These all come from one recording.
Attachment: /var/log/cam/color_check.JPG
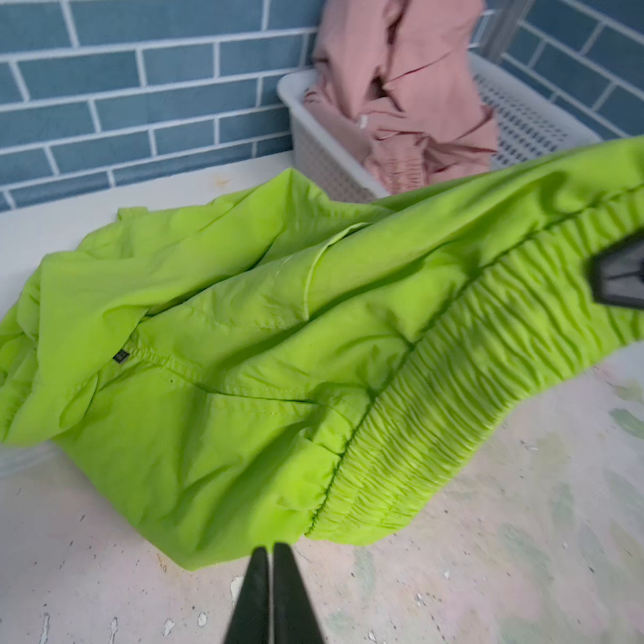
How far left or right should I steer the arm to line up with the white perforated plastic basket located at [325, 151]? Right by 6.9 cm.
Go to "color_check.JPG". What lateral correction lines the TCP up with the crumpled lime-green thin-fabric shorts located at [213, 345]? Left by 3.2 cm.
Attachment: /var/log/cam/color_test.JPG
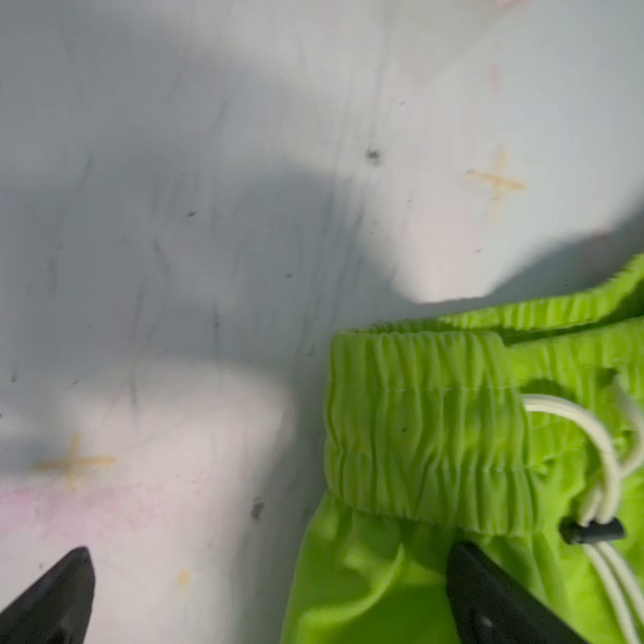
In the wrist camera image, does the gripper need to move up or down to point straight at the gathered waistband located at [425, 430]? Up.
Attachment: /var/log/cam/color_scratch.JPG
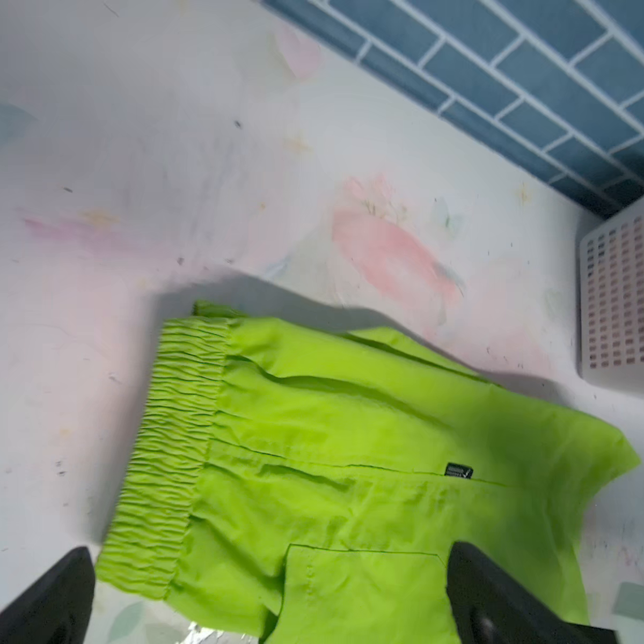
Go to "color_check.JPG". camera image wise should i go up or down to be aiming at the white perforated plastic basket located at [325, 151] Up.
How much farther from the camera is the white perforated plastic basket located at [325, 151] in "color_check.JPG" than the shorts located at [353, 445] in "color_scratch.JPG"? 11.7 cm.
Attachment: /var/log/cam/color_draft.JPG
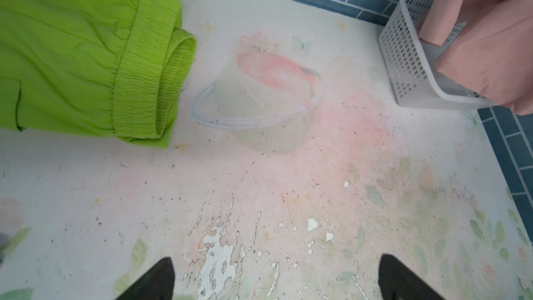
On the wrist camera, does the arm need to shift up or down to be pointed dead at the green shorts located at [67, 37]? Up.
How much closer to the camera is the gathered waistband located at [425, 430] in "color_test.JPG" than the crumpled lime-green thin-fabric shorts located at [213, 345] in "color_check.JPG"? 12.0 cm.
